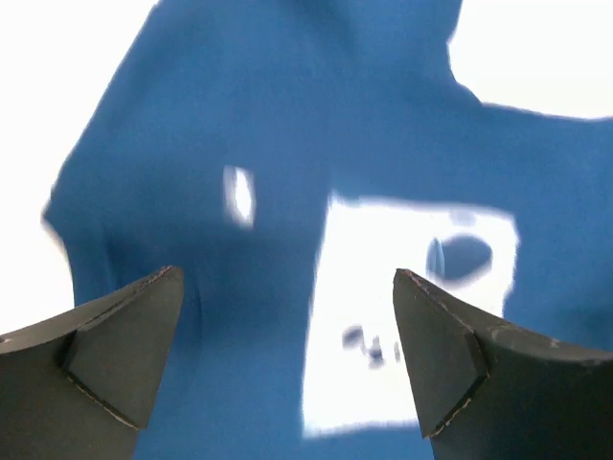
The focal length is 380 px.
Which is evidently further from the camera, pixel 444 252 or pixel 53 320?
pixel 444 252

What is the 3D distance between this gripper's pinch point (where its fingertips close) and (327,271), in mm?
128

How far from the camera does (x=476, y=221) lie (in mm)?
310

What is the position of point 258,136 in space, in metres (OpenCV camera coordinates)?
(-0.026, -0.062, 0.242)

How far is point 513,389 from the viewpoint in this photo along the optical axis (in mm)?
64

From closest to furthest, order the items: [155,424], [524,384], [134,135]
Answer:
1. [524,384]
2. [134,135]
3. [155,424]

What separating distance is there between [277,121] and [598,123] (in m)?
0.30

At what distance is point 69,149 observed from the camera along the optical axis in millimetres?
210

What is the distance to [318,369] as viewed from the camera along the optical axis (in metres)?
0.29

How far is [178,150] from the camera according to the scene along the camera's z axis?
0.23 meters

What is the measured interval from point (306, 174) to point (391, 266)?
99mm

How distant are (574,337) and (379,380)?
22.5cm

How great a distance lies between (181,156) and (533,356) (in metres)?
0.21

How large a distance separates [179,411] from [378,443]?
0.17 meters

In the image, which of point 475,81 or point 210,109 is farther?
point 475,81

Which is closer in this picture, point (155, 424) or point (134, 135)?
point (134, 135)

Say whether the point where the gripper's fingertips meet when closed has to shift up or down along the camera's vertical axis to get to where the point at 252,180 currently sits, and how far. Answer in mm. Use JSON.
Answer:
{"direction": "up", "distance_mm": 51}

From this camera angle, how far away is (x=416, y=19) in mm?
262

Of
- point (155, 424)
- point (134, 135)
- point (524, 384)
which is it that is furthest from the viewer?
point (155, 424)

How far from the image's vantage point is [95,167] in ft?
0.71

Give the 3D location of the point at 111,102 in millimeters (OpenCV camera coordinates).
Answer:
(-107, -75, 212)

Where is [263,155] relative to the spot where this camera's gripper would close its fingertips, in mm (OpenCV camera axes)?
(-18, -68, 96)

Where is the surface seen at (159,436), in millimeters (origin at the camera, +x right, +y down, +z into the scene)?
(-97, 140, 258)

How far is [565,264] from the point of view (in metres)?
0.35

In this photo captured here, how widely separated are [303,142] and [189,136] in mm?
74

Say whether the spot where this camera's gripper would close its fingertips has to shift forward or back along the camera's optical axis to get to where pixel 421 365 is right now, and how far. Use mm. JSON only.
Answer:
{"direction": "back", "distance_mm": 36}

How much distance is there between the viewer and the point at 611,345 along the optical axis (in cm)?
39.8
